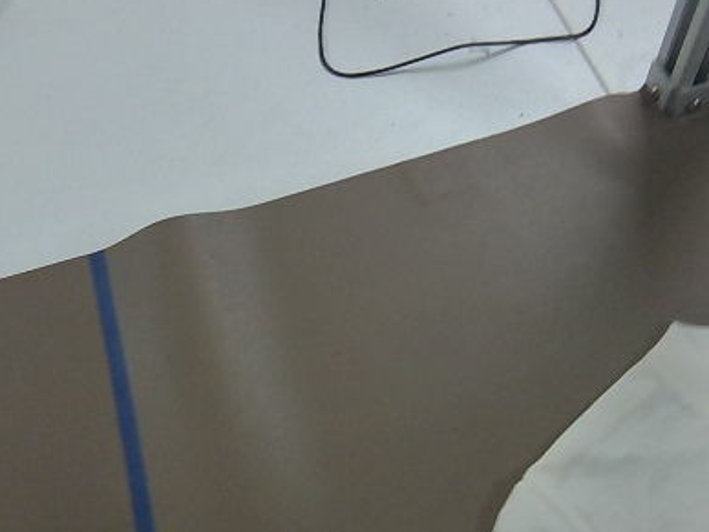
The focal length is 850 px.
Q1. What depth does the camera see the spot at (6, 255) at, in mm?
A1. Somewhere near 657 mm.

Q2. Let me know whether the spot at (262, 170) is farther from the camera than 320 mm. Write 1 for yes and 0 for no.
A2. 1

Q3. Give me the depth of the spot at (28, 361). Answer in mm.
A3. Depth: 486 mm.

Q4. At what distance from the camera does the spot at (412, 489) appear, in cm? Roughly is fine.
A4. Estimated at 43 cm.

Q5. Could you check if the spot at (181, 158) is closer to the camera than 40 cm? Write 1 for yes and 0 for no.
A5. 0

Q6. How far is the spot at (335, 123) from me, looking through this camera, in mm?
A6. Roughly 717 mm.

